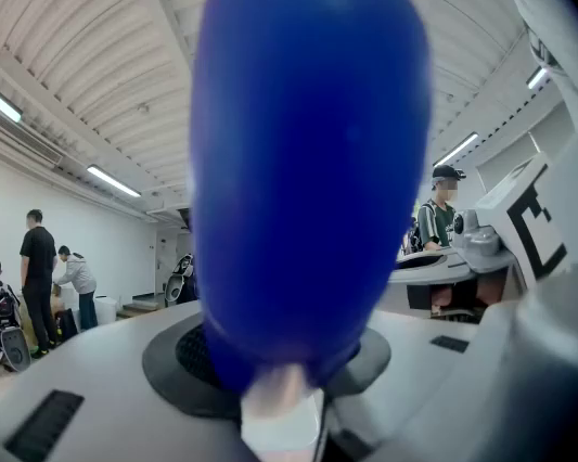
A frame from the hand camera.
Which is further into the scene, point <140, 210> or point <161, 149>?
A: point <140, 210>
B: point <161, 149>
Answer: A
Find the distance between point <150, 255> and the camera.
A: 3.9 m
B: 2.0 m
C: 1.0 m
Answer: A
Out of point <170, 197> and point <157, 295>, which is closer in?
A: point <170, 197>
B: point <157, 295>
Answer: A
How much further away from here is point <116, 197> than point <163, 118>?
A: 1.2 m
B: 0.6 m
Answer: A
